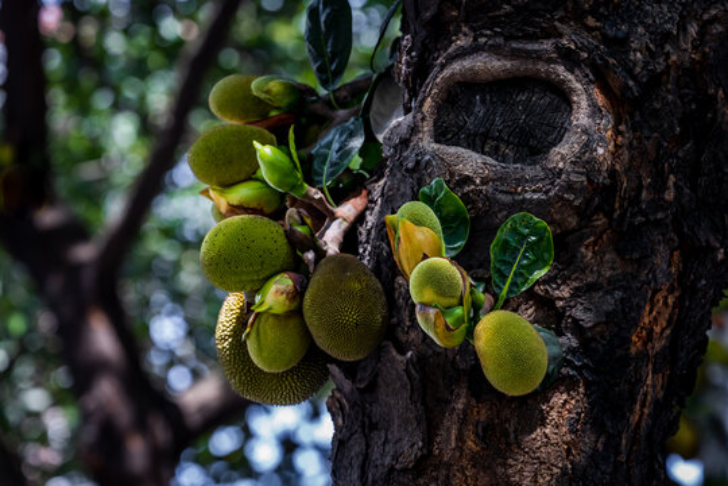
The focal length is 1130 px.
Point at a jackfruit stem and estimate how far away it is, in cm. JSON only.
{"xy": [343, 223], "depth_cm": 111.2}
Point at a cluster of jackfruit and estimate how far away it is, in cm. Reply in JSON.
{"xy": [270, 265], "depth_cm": 107.8}
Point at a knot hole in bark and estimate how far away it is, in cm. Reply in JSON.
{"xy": [504, 119], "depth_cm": 104.3}
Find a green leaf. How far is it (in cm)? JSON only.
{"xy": [519, 255], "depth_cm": 96.0}
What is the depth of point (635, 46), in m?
1.041
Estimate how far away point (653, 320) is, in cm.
102.8
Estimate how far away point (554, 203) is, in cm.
100.1
